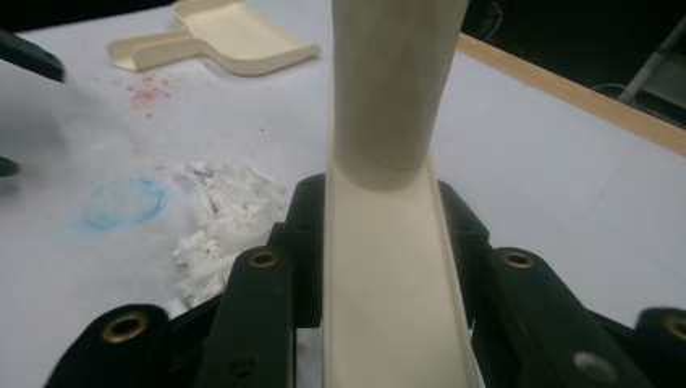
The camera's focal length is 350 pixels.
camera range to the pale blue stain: 23.3cm
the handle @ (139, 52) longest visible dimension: 8.9cm
